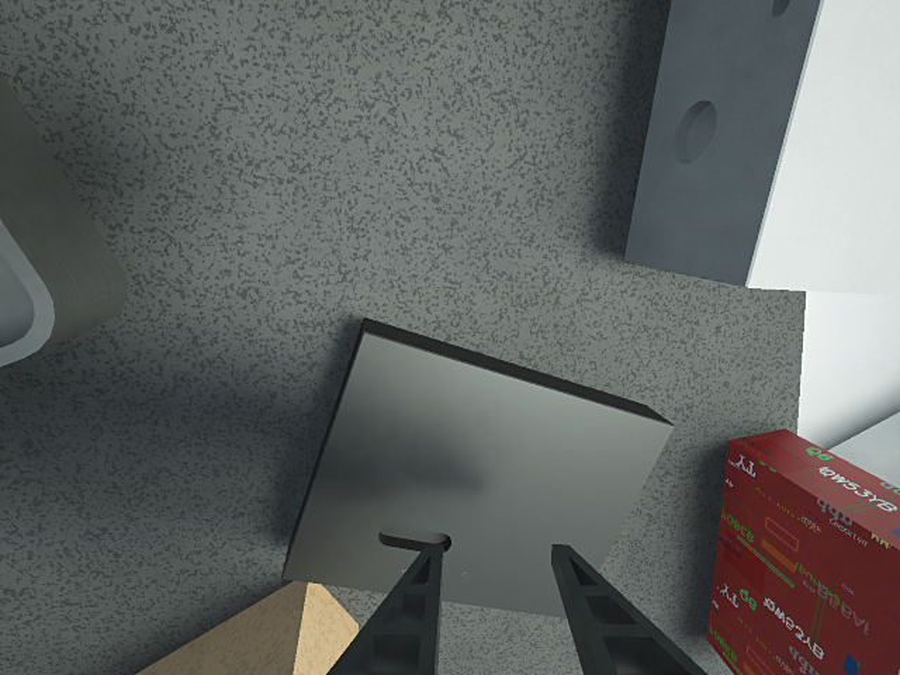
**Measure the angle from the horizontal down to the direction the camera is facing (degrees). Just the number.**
71

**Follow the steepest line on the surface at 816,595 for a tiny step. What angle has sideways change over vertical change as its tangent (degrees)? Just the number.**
0

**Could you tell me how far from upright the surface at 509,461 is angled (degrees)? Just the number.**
90

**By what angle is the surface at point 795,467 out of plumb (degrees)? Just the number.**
0

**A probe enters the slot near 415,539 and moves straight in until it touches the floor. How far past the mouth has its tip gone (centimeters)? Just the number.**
0.6

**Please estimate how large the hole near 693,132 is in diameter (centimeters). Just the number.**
1.8

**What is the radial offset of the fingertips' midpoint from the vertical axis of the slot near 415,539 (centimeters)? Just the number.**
3.0

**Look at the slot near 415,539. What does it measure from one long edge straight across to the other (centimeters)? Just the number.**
1.0

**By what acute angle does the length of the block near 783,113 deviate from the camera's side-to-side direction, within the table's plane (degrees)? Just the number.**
86

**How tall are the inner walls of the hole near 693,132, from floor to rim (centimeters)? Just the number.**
0.5

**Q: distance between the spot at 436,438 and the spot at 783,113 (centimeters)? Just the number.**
13.2

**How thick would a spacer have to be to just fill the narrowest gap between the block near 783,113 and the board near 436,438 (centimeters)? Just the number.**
5.1

